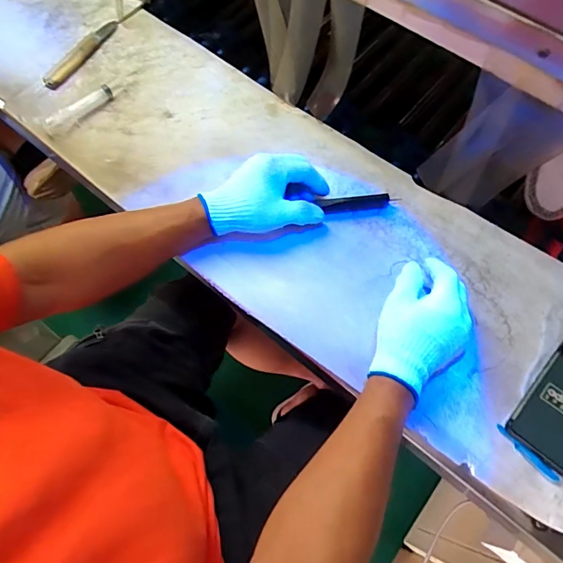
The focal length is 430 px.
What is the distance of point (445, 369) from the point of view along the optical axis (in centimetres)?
51.5

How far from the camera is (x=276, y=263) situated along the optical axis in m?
0.576

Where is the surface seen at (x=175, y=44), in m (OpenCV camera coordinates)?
(-0.175, -0.393, 0.720)

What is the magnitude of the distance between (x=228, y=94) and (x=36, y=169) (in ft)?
1.429

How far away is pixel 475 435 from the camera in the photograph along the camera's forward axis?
48.6cm

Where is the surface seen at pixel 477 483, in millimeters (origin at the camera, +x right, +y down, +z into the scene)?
(213, 220, 470)

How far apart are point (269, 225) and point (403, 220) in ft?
0.632

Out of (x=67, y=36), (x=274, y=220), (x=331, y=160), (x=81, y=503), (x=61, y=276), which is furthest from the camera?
(x=67, y=36)

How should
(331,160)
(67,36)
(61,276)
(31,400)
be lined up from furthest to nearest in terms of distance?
(67,36)
(331,160)
(61,276)
(31,400)

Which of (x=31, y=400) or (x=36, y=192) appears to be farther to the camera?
(x=36, y=192)

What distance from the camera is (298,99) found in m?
0.696

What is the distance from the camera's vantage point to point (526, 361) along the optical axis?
0.513 m

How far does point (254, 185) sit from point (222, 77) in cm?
28.0

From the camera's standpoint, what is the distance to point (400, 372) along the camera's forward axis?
454mm

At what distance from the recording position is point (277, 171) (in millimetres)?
535

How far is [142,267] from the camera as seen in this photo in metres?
0.544

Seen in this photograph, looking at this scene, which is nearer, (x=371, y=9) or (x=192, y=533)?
(x=192, y=533)

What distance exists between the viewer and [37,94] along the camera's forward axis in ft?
2.203

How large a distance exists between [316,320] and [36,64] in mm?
616

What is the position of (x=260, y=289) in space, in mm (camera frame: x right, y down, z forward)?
(-27, 10, 556)

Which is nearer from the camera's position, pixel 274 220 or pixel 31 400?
pixel 31 400

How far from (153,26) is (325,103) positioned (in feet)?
1.136

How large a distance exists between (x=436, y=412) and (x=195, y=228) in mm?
360
